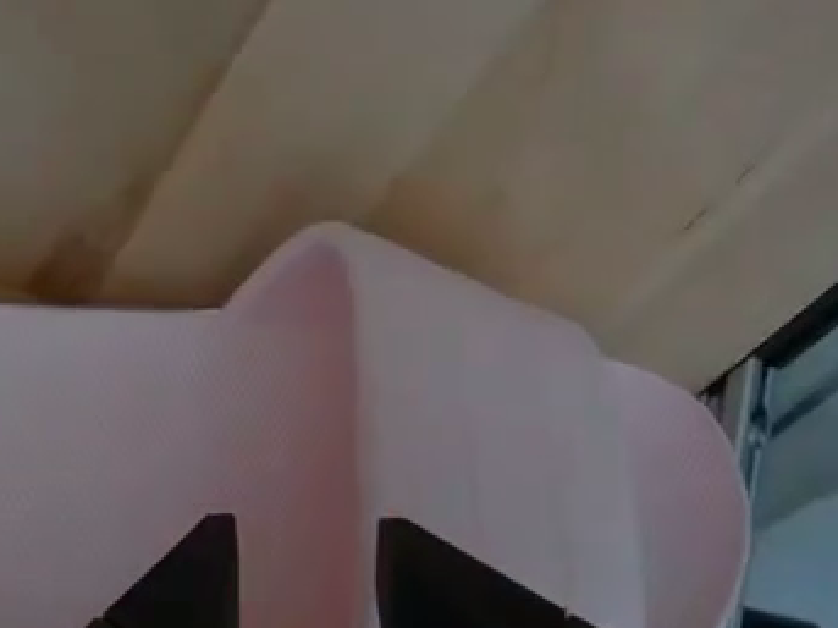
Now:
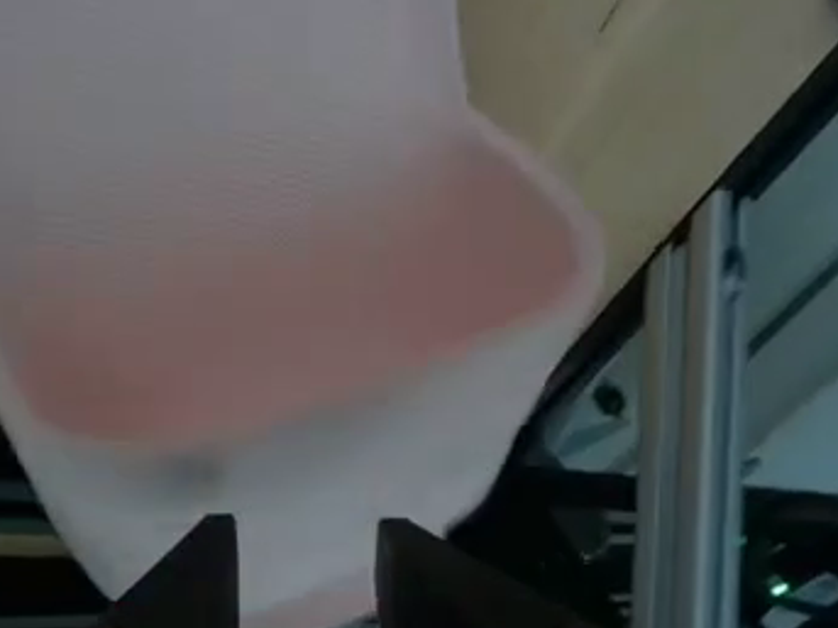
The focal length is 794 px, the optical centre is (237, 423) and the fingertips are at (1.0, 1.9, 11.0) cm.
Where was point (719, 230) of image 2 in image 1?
[750, 391]
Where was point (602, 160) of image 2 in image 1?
[654, 328]
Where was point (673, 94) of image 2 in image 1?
[727, 281]
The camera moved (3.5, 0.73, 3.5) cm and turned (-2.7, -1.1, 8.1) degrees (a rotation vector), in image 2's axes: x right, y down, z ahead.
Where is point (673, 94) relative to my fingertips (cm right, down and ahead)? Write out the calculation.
In image 1: (727, 281)
Lens distortion: small
With the camera's turn undone = (727, 281) rotated by (2.7, 1.1, -8.1) degrees = (726, 170)
Disparity in y = 170 − 94 = 76 px
Pixels from centre = 170 − 423 = -253 px
Depth = (focal length × move down − pixels from centre × move ahead) / disparity = (794 × 0.73 − (-253) × 3.5) / 76 = (579.62 − (-885.5)) / 76 = 1465.12 / 76 = 19.3 cm
Right of the camera = (x − centre x) × depth / focal length = (673 − 237) × 19.3 / 794 = 10.6 cm
Down from the camera = (y − centre y) × depth / focal length = (94 − 423) × 19.3 / 794 = -8.0 cm
Offset = (right, down, depth) − fingertips = (10.6, -8.0, 19.3) − (1.0, 1.9, 11.0) = (9.6, -9.9, 8.3) cm
Between the fingers? no
